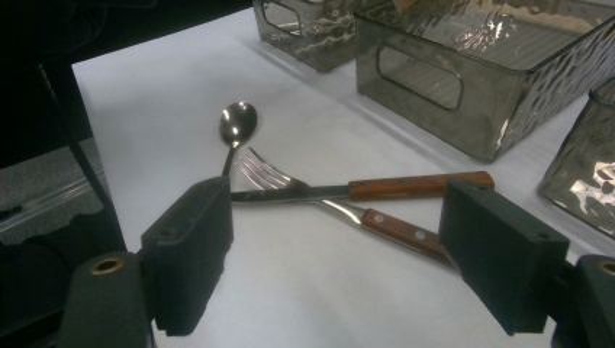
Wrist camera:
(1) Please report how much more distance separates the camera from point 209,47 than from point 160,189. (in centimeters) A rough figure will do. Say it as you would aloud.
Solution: eighteen centimetres
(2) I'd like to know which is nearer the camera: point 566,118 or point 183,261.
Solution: point 183,261
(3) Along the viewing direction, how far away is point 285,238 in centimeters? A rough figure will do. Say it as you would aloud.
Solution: twenty-one centimetres
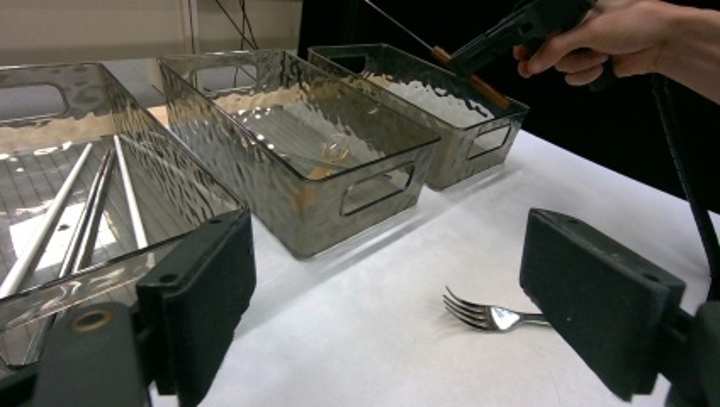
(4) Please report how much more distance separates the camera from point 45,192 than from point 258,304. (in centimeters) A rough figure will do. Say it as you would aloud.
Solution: five centimetres
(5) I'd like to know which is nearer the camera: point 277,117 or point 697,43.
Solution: point 697,43
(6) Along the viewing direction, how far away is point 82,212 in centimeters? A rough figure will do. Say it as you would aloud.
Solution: twenty-eight centimetres
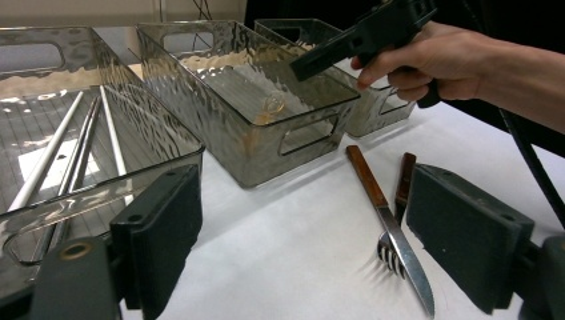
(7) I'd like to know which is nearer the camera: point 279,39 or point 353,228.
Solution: point 353,228
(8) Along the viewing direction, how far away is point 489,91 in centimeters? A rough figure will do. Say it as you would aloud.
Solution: twenty-six centimetres
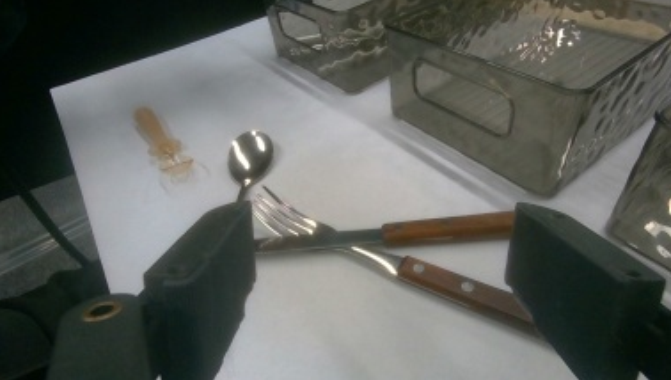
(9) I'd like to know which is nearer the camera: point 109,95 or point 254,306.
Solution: point 254,306
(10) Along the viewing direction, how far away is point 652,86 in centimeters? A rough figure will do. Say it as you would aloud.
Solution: twenty-four centimetres
